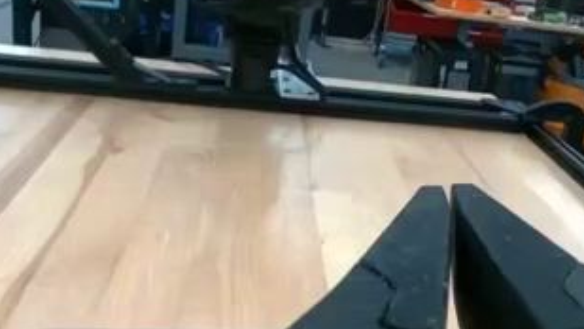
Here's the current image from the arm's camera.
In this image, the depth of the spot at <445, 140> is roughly 71.6 cm.
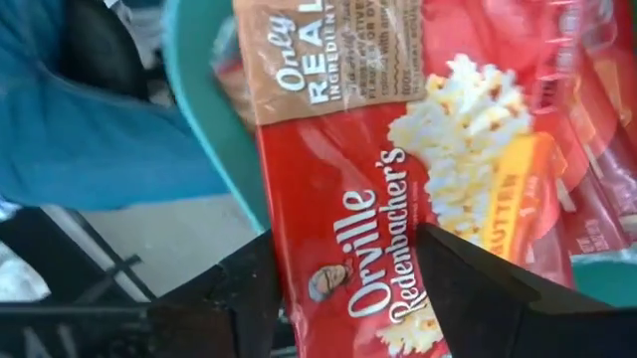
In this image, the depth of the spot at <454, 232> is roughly 11.0 cm.
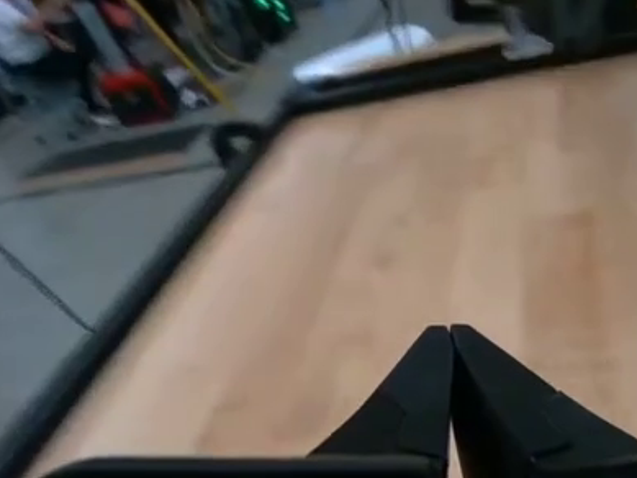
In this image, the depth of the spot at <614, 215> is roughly 34.0 cm.
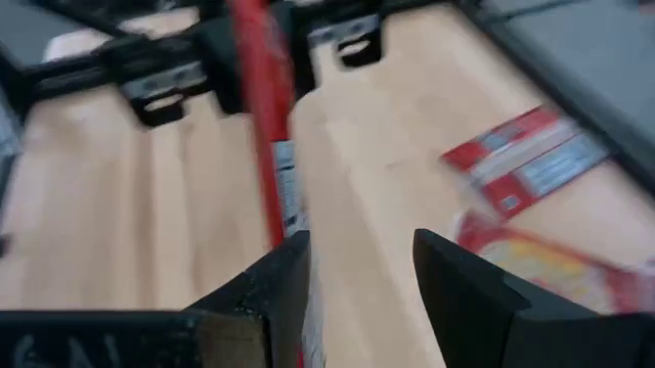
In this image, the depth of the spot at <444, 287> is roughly 8.3 cm.
